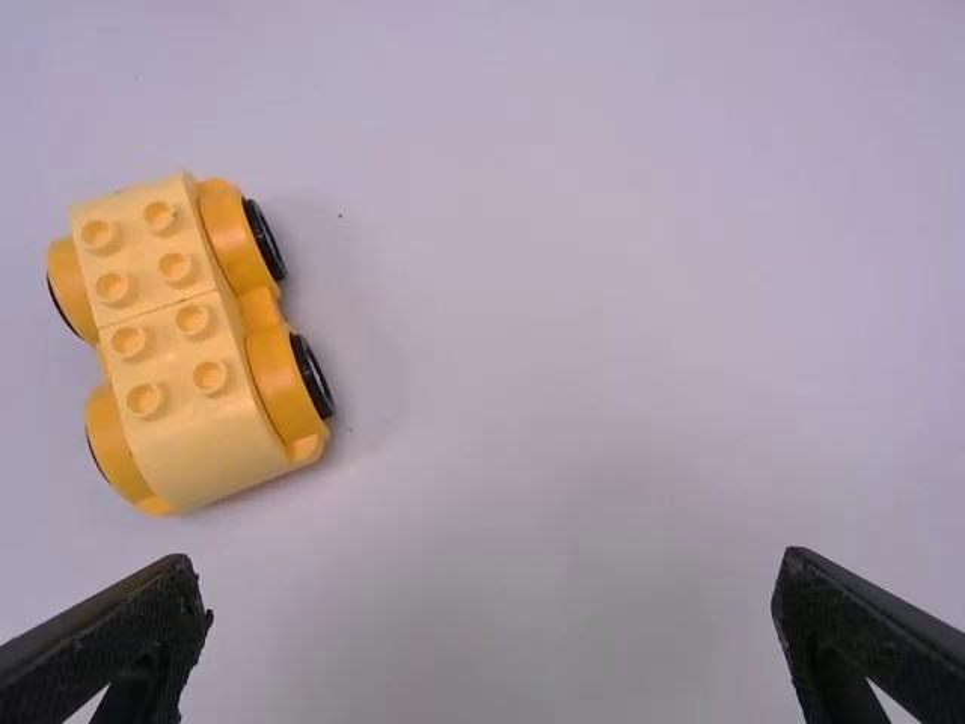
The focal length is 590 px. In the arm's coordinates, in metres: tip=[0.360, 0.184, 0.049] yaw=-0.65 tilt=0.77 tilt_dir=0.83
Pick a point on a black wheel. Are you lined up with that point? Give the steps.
Black wheel: at (312, 377)
Going straight down, the gripper lands at: (466, 573)
Gap right in the image ≈ -0.043 m
Gap up in the image ≈ 0.052 m
Image right, in the arm's axes = (cos(yaw), sin(yaw)) = (cos(-0.65), sin(-0.65)) = (0.796, -0.605)
Image up, in the arm's axes = (-sin(yaw), cos(yaw)) = (0.605, 0.796)
Move = gap right · image right + gap up · image up = -0.043 · (0.796, -0.605) + 0.052 · (0.605, 0.796) = (-0.003, 0.067) m
Goal = tip + move = (0.360, 0.184) + (-0.003, 0.067) = (0.357, 0.251) m
Distance to move = √((-0.003)² + 0.067²) = 0.067 m
Lined up (within 0.02 m)? 0.067 ≥ 0.02, so no
